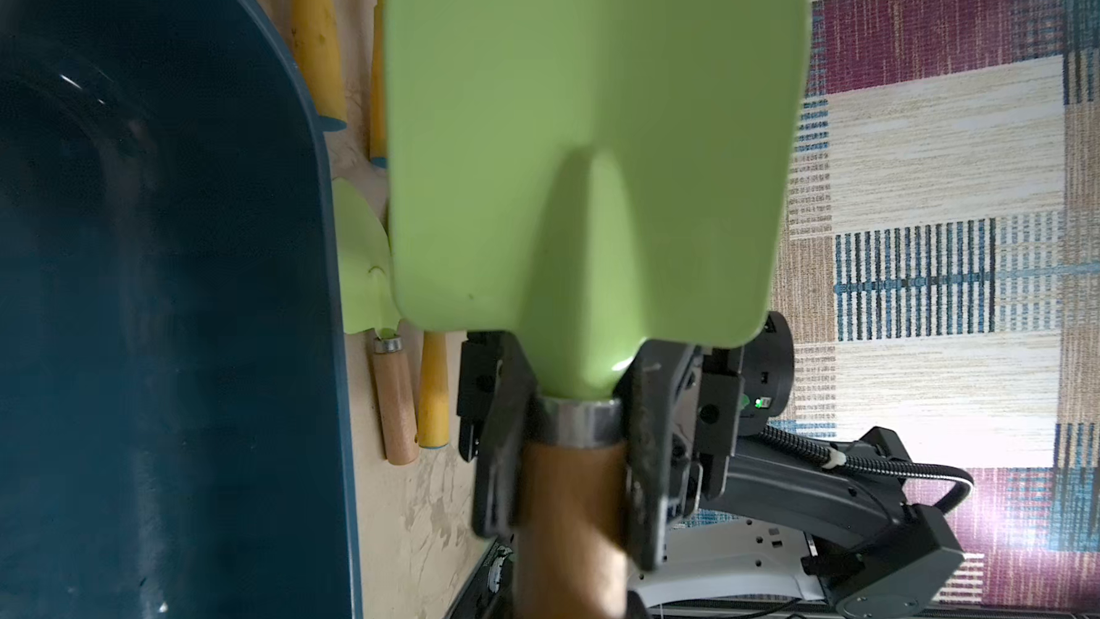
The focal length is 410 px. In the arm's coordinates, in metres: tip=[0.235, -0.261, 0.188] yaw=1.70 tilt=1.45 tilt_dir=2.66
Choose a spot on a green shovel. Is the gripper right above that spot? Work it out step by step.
Green shovel: pixel (594, 107)
Going straight down, the gripper lands at: (34, 572)
Gap right in the picture ≈ -0.070 m (measured parallel to the ground, though from here the point appears right of the landing spot)
Gap up in the picture ≈ 0.052 m
Picture right, in the arm's axes = (cos(yaw), sin(yaw)) = (cos(1.70), sin(1.70)) = (-0.129, 0.992)
Picture up, in the arm's axes = (-sin(yaw), cos(yaw)) = (-0.992, -0.129)
Move = gap right · picture right + gap up · picture up = -0.070 · (-0.129, 0.992) + 0.052 · (-0.992, -0.129) = (-0.043, -0.076) m
New position = tip + move = (0.235, -0.261) + (-0.043, -0.076) = (0.192, -0.337) m
Distance to move = √((-0.043)² + (-0.076)²) = 0.087 m
Lined up (within 0.02 m)? 0.087 ≥ 0.02, so no
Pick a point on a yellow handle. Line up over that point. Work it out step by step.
Yellow handle: pixel (434, 414)
Going straight down, the gripper lands at: (34, 572)
Gap right in the picture ≈ 0.165 m
Gap up in the picture ≈ 0.098 m
Picture right, in the arm's axes = (cos(yaw), sin(yaw)) = (cos(1.70), sin(1.70)) = (-0.129, 0.992)
Picture up, in the arm's axes = (-sin(yaw), cos(yaw)) = (-0.992, -0.129)
Move = gap right · picture right + gap up · picture up = 0.165 · (-0.129, 0.992) + 0.098 · (-0.992, -0.129) = (-0.119, 0.151) m
New position = tip + move = (0.235, -0.261) + (-0.119, 0.151) = (0.116, -0.110) m
Distance to move = √((-0.119)² + 0.151²) = 0.192 m
Already lined up (within 0.02 m)? 0.192 ≥ 0.02, so no
